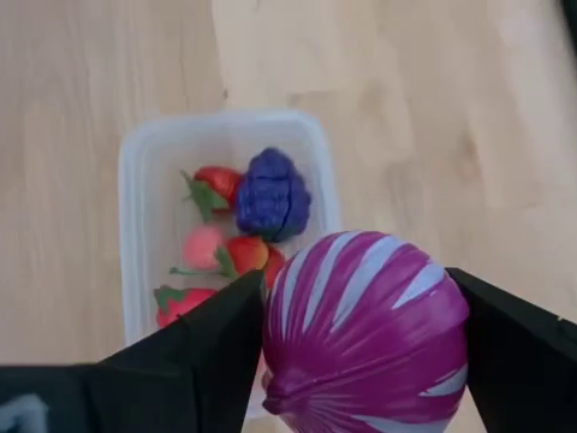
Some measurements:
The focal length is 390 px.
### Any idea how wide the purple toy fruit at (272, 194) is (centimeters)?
4.6 centimeters

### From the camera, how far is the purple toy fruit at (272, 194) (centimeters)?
23.6 centimeters

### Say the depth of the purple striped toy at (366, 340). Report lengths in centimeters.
7.8 centimeters

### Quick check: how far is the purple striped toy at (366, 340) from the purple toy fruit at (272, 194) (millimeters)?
167 millimeters

